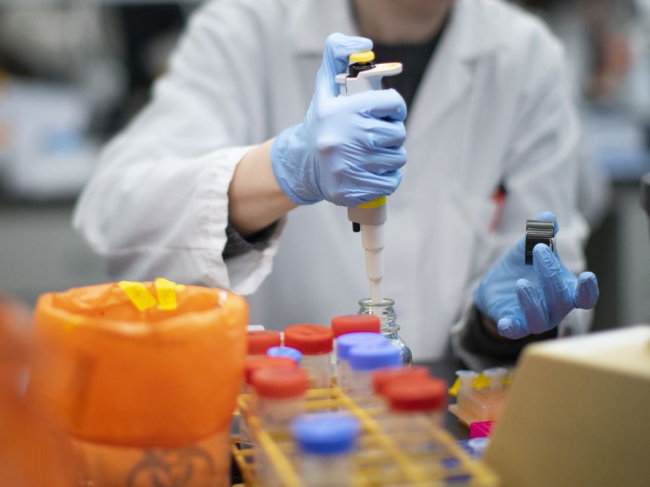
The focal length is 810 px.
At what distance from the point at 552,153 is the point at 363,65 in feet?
2.47

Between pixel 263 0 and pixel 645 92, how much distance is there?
2.07 m

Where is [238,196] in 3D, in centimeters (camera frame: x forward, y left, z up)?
(118, 12, 7)

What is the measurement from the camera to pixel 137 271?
4.33 ft

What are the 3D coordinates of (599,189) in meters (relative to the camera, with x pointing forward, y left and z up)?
(2.29, -0.79, 0.16)

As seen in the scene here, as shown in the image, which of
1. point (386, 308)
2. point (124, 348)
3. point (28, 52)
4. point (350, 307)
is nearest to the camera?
point (124, 348)

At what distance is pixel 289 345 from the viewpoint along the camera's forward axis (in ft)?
2.76

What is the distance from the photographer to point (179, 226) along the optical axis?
1.21 meters

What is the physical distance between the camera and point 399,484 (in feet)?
1.96

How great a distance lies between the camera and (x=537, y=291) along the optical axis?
1006mm

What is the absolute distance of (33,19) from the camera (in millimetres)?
3380

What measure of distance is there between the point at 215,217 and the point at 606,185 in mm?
1849

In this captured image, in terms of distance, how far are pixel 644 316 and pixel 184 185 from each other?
198 cm

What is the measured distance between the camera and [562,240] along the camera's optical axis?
1.48 meters

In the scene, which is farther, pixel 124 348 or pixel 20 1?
pixel 20 1

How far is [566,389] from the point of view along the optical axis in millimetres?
642

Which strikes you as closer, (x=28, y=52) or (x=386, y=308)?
(x=386, y=308)

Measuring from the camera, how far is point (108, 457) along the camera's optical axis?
68 centimetres

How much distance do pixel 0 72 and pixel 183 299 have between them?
291 centimetres

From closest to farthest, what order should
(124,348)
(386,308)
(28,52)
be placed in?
(124,348) < (386,308) < (28,52)

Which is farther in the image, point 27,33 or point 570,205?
point 27,33

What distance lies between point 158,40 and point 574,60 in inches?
68.4

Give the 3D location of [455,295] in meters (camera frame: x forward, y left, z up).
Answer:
(1.54, -0.25, -0.10)
